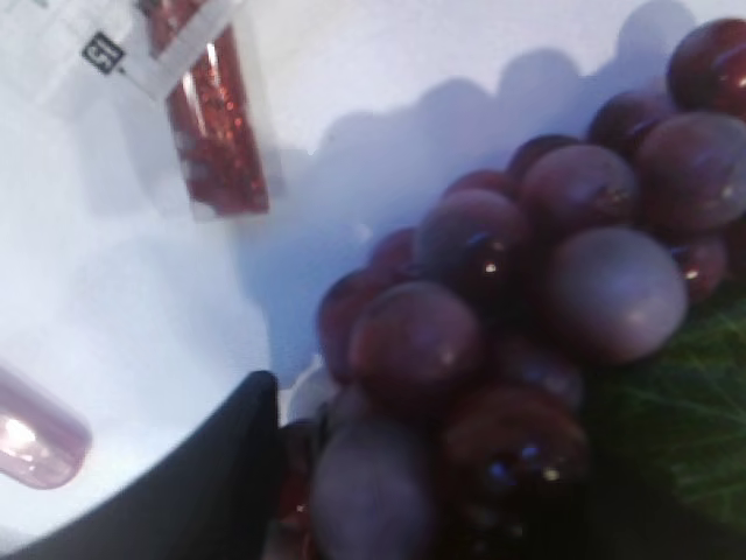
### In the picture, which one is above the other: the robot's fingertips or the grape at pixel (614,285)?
the grape at pixel (614,285)

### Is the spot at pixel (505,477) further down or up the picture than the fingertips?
down

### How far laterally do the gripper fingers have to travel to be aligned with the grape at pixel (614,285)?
right: 30 millimeters

